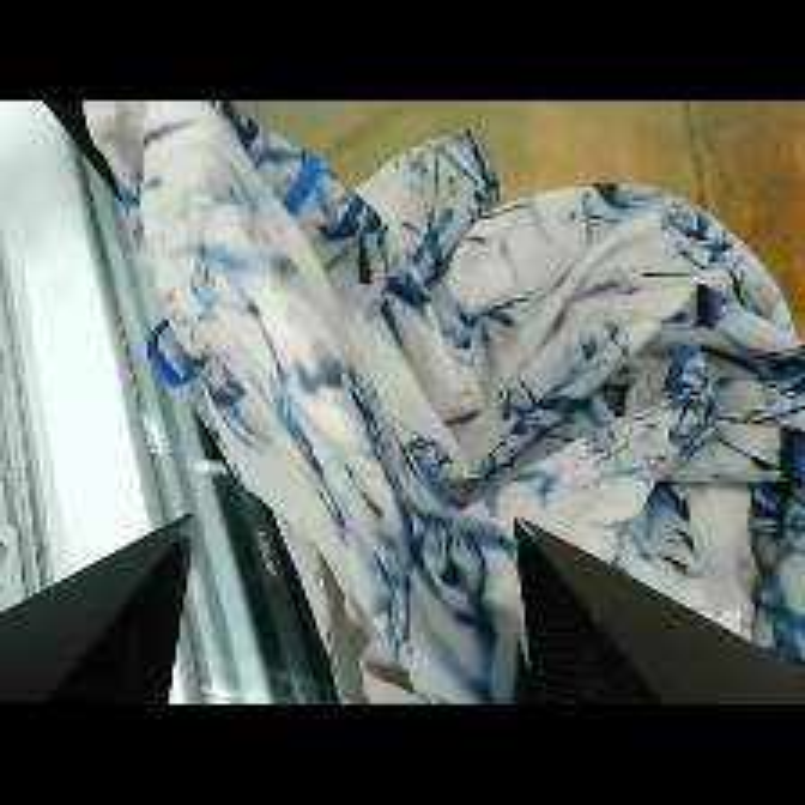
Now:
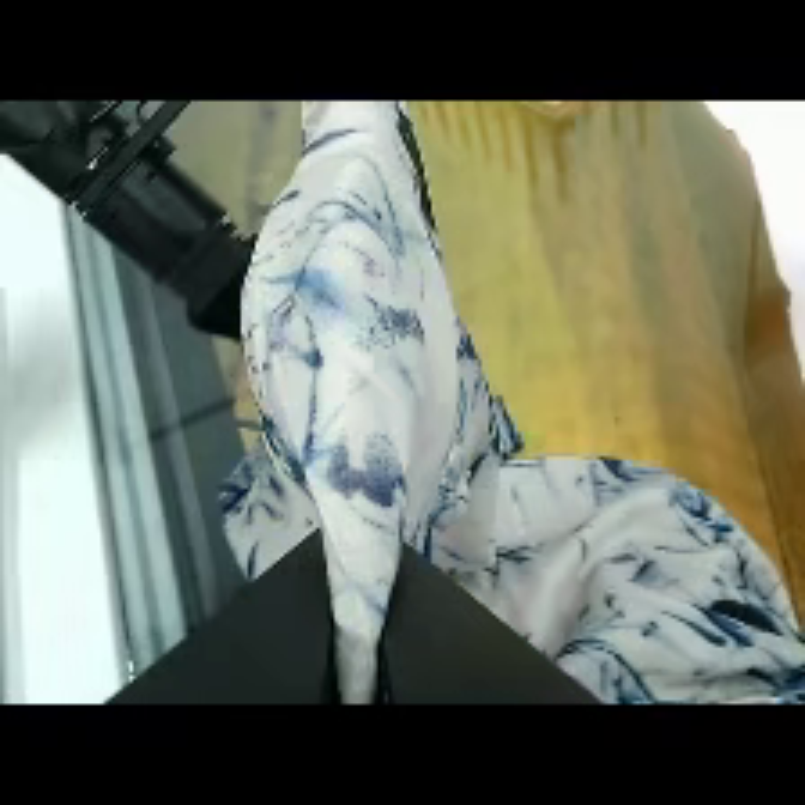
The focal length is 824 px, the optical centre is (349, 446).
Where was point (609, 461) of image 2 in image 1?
[603, 188]
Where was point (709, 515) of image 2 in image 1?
[706, 234]
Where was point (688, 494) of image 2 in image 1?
[683, 213]
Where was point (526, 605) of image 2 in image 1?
[509, 350]
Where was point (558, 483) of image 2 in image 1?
[549, 223]
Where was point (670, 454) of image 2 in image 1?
[671, 174]
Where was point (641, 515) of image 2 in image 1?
[633, 244]
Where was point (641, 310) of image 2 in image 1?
out of view
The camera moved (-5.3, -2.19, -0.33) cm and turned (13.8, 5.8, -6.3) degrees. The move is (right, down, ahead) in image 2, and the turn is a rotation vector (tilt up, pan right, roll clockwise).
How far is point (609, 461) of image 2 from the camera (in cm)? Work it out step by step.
Match in image 1: (603, 188)
Lens distortion: small
Corrected for the turn = (603, 188) rotated by (-13.8, -5.8, 6.3) degrees = (520, 421)
Disparity in x = 520 - 609 = -89 px
Pixels from centre = 520 - 349 = 171 px
Depth = (focal length · move right - pixels from centre · move ahead) / disparity = (824 · (-5.3) - 171 · (-0.33)) / (-89) = (-4367.2 - (-56.43)) / (-89) = -4310.77 / (-89) = 48.4 cm
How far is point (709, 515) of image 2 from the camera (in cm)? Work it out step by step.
Match in image 1: (706, 234)
Lens distortion: small
Corrected for the turn = (706, 234) rotated by (-13.8, -5.8, 6.3) degrees = (612, 474)
Disparity in x = 612 - 709 = -97 px
Pixels from centre = 612 - 349 = 263 px
Depth = (focal length · move right - pixels from centre · move ahead) / disparity = (824 · (-5.3) - 263 · (-0.33)) / (-97) = (-4367.2 - (-86.79)) / (-97) = -4280.41 / (-97) = 44.1 cm
